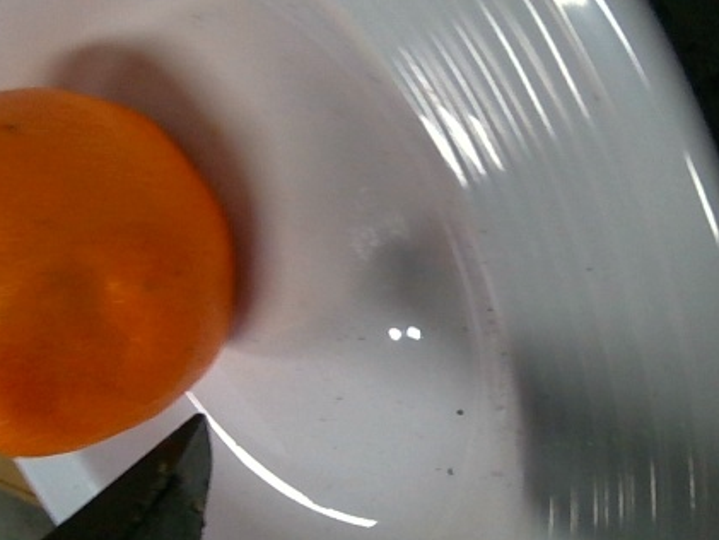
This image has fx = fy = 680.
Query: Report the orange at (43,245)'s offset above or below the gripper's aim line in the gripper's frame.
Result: Up: 20 mm.
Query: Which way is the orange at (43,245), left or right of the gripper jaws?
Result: Left.
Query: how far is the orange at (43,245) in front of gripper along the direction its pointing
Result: 21 mm.
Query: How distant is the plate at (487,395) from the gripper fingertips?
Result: 17 mm.
